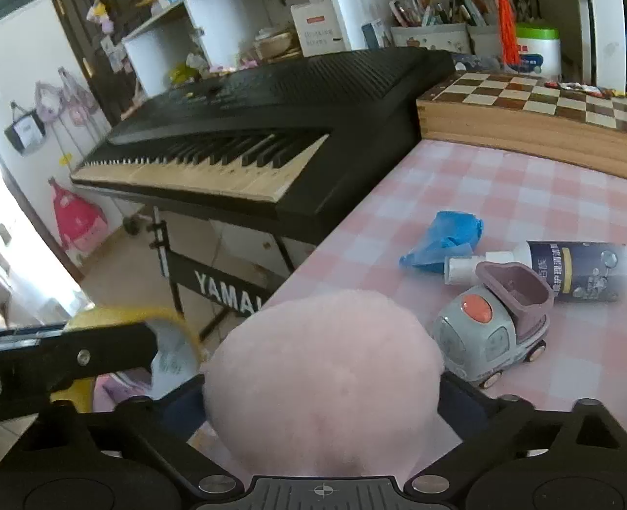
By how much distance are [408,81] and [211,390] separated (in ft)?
1.31

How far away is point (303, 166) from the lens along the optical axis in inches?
13.84

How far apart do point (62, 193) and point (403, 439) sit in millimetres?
2293

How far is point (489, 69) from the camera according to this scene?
475mm

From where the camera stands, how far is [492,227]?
23.7 cm

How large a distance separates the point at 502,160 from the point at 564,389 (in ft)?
0.75

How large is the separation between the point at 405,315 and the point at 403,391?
2.3cm

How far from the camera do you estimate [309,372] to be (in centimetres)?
8.7

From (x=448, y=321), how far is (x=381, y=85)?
34.2cm

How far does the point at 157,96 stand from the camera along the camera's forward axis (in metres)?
0.92

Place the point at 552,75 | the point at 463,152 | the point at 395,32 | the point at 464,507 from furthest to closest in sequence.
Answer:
the point at 395,32 > the point at 552,75 > the point at 463,152 > the point at 464,507

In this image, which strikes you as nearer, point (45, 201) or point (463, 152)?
point (463, 152)

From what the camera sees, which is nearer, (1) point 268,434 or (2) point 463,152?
(1) point 268,434

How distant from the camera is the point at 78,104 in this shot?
1.69 m

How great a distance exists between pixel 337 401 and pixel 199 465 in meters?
0.04

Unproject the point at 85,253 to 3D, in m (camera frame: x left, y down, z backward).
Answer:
(1.402, -0.043, -1.924)

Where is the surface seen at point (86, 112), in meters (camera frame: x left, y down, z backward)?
(1.342, -0.879, -1.746)

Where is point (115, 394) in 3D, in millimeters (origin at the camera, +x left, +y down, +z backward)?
(431, 289, -660)

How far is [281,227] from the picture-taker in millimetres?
338

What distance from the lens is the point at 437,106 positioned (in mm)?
332

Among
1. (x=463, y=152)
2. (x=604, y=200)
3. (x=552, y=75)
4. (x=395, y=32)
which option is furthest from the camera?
(x=395, y=32)

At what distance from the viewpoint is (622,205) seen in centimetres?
21.3

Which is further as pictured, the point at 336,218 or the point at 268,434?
the point at 336,218
